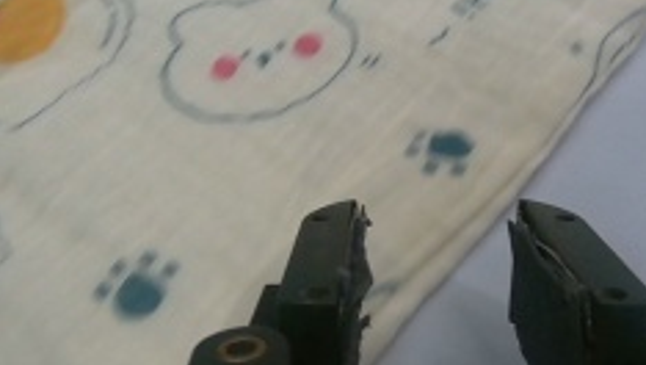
distance from camera to the spot at (x=404, y=316):
0.125 metres.
farther from camera (the spot at (x=144, y=286) vs the spot at (x=332, y=67)):
The spot at (x=332, y=67).
foreground pick, the spot at (x=158, y=87) vs the spot at (x=103, y=283):
The spot at (x=103, y=283).
depth to the spot at (x=109, y=100):
0.174 metres.
straight-line distance the spot at (x=158, y=87) to the spot at (x=109, y=100):
0.014 metres.
the spot at (x=142, y=247) → the spot at (x=332, y=67) length:
0.070 metres.
viewer distance to the spot at (x=142, y=247):
0.131 metres.
direct distance the spot at (x=404, y=316)–the spot at (x=144, y=286):
0.053 metres.
